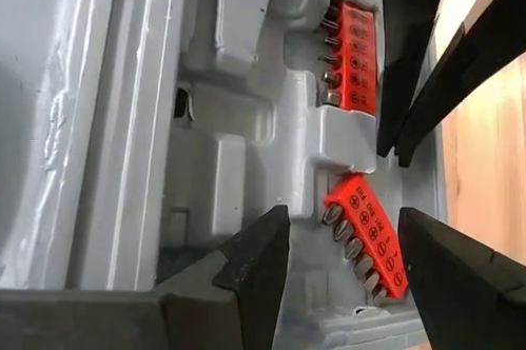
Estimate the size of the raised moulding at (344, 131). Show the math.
True size ≈ 2.1 cm
Edge pixels: (341, 167), (347, 111)
Size in the image = √((347 - 341)² + (167 - 111)²) = 56 px
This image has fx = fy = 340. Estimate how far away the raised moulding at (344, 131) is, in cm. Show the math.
Depth = focal length × true size / size in the image = 340 × 2.1 / 56 = 12.8 cm
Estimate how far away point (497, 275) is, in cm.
6.3
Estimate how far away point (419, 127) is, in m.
0.12
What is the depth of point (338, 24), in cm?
14.0
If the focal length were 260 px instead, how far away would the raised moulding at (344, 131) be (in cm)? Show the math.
Depth = focal length × true size / size in the image = 260 × 2.1 / 56 = 9.8 cm
